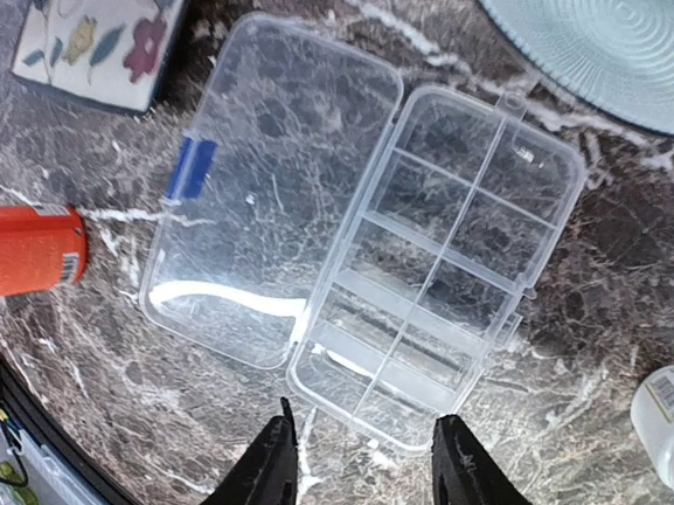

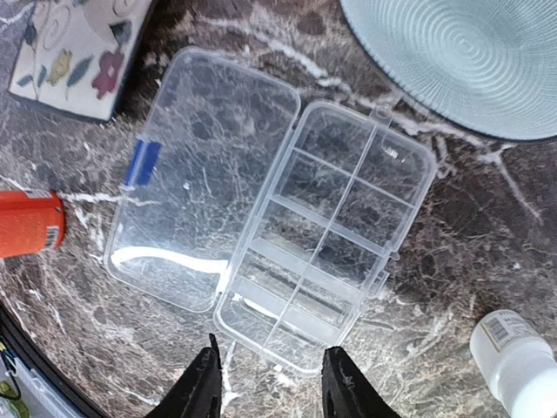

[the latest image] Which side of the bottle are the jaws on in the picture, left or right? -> right
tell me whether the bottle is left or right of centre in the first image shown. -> left
